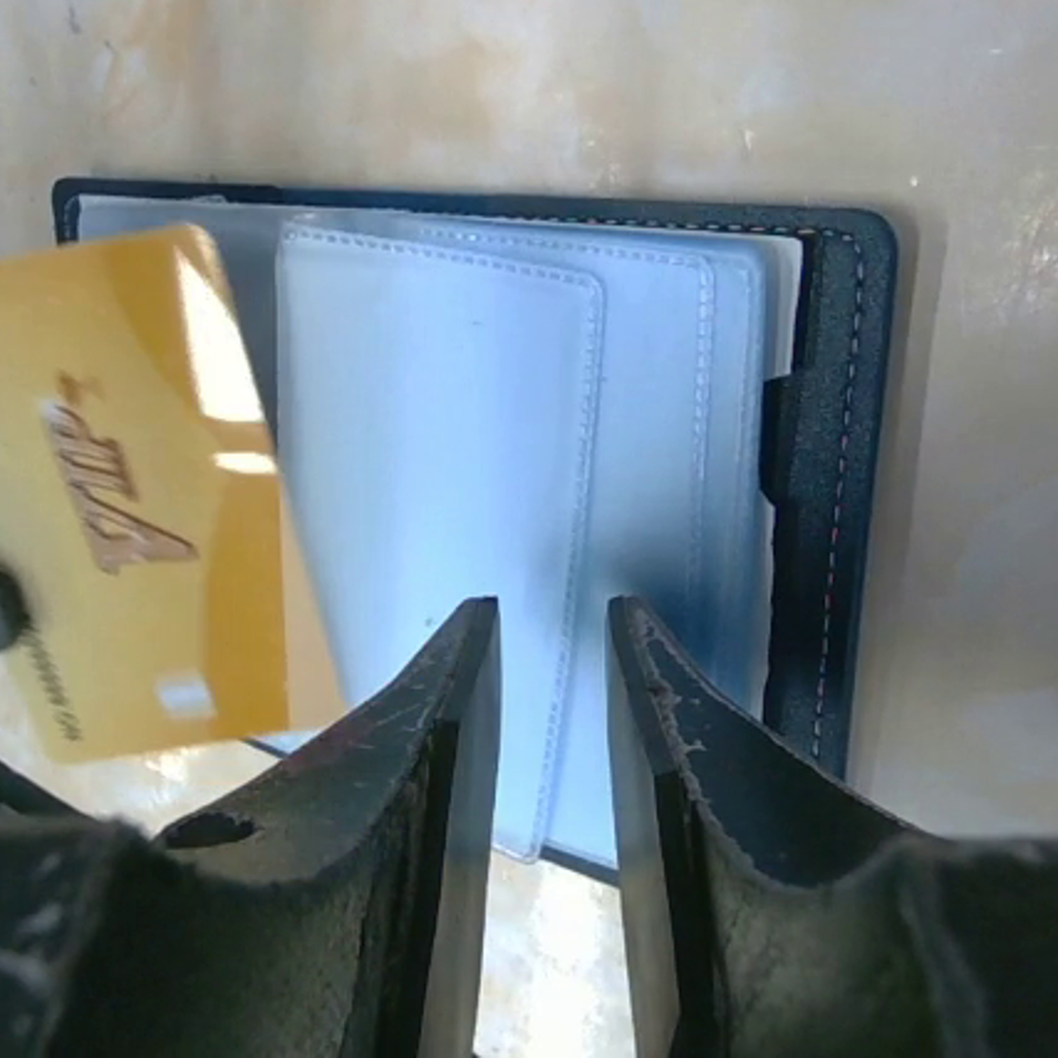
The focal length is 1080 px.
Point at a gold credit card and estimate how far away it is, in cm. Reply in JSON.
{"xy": [68, 375], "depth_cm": 16.1}
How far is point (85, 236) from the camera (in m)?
0.200
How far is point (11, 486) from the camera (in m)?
0.166
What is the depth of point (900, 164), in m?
0.127
